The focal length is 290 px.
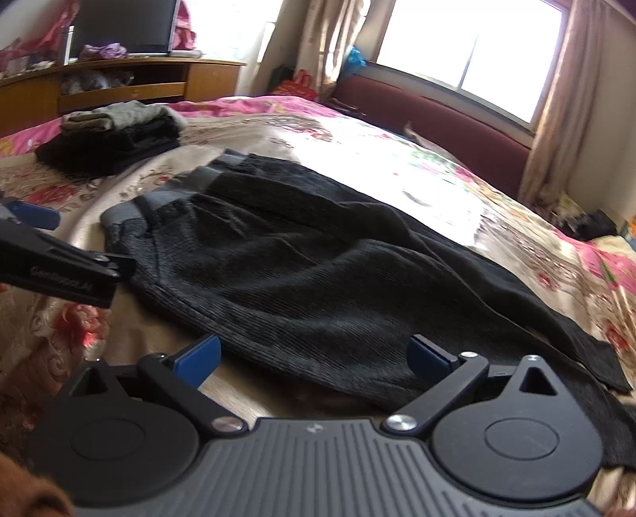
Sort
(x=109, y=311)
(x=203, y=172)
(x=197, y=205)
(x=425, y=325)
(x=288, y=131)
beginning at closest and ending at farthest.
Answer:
(x=109, y=311) < (x=425, y=325) < (x=197, y=205) < (x=203, y=172) < (x=288, y=131)

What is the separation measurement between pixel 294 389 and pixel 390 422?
137 mm

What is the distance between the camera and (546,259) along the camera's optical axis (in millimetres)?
590

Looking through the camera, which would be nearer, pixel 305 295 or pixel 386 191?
pixel 305 295

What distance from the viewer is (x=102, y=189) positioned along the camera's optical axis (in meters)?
0.325

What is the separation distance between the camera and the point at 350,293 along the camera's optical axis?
0.252 m

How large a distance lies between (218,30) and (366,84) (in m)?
1.239

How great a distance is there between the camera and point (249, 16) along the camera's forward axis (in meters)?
1.652

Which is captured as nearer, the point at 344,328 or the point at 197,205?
the point at 344,328

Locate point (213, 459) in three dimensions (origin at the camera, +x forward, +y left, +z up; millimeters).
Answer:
(44, 18, -36)

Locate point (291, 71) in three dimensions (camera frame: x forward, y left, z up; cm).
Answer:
(223.4, 20.1, 171.3)

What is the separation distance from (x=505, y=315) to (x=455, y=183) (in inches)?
26.01

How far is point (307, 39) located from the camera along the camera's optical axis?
1985mm

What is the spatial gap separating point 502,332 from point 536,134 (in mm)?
2187

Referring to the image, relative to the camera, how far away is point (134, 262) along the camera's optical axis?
195 millimetres

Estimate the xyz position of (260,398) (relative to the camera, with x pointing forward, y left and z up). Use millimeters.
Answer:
(170, 33, -84)

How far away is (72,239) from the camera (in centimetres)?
22.1

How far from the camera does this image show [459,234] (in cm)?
50.9

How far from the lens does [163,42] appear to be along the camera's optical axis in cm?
116.7

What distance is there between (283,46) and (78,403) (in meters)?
2.903

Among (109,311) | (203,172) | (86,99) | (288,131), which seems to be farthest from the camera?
(86,99)

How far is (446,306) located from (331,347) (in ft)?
0.467
